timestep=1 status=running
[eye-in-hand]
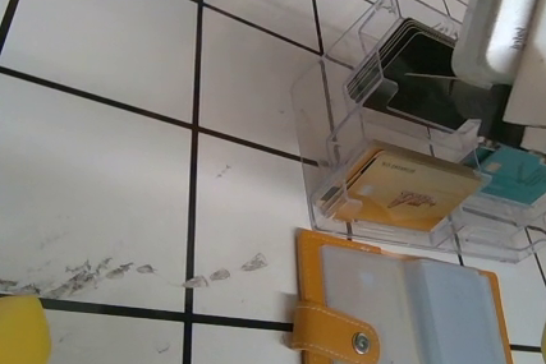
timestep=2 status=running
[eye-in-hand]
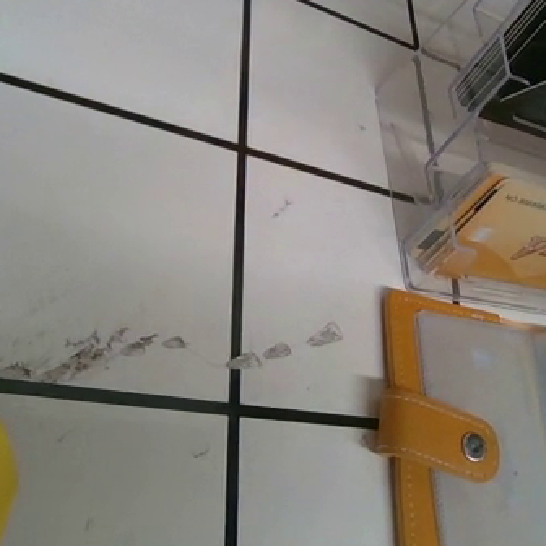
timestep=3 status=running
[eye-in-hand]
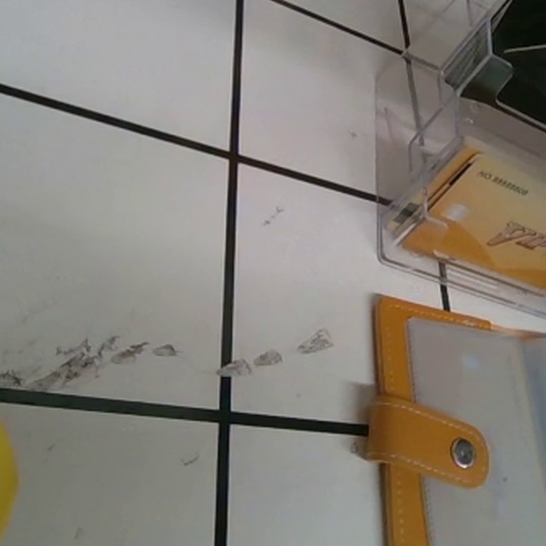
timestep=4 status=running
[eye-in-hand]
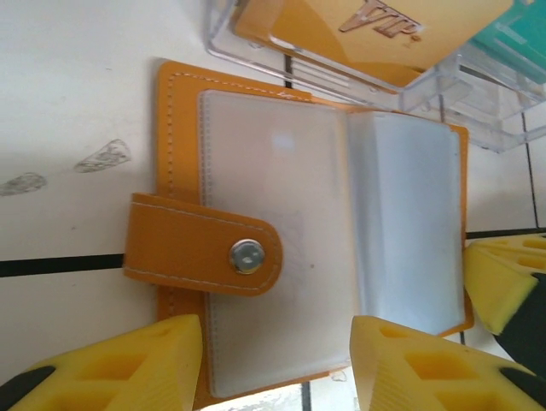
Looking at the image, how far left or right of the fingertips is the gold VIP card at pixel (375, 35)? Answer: 3.7 centimetres right
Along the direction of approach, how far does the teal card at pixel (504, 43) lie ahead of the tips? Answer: around 10.8 centimetres
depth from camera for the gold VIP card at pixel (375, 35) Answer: around 12.4 centimetres
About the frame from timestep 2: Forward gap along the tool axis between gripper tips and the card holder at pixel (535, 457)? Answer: around 10.6 centimetres
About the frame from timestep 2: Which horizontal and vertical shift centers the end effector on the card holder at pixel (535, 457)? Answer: 7.8 centimetres right / 11.5 centimetres down
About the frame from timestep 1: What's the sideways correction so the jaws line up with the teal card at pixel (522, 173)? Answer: 15.5 centimetres right
